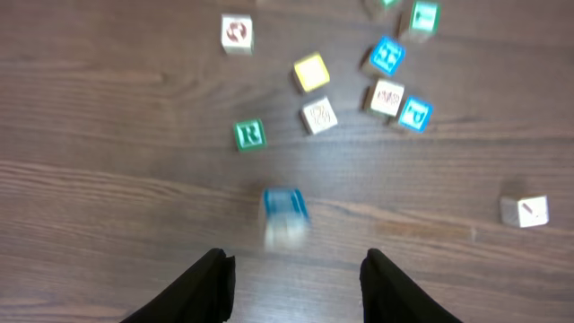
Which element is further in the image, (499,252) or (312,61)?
(499,252)

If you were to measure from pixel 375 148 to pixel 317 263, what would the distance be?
0.153 meters

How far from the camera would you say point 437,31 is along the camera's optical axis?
33.7 cm

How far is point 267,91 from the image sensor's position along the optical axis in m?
0.337

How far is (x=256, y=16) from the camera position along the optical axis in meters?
0.332

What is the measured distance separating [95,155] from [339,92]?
0.960ft

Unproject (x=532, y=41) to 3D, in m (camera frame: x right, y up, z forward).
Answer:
(0.289, 0.142, 0.340)

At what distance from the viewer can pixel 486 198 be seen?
350 mm

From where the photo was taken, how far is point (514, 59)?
1.119 ft

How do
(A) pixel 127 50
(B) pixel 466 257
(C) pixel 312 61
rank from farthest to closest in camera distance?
(B) pixel 466 257 → (A) pixel 127 50 → (C) pixel 312 61

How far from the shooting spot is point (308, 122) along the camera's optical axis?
31.0 cm

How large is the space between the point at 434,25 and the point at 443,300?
32.1cm

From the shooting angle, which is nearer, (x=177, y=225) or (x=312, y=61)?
(x=312, y=61)

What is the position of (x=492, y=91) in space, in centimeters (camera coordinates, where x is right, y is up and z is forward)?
(24.4, 8.4, 34.3)

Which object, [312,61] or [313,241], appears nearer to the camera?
[312,61]

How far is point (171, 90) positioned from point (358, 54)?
0.219 metres

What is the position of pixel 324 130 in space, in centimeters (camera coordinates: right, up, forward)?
(4.2, 3.7, 34.1)

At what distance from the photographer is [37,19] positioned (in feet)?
1.071

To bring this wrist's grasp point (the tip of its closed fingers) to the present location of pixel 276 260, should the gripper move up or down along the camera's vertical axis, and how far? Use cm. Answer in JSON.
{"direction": "down", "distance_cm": 8.4}

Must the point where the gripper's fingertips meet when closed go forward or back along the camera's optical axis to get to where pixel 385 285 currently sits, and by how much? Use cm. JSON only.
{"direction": "back", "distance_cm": 2.3}

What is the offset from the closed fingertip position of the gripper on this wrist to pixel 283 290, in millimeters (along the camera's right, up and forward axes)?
(-4, -121, 256)

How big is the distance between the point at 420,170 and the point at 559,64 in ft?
0.678

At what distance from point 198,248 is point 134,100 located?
187 millimetres

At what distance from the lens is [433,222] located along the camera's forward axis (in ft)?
1.149

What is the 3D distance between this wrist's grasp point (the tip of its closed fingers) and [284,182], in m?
0.248

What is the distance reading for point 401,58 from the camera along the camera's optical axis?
307mm

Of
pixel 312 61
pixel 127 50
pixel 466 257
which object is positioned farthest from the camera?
pixel 466 257
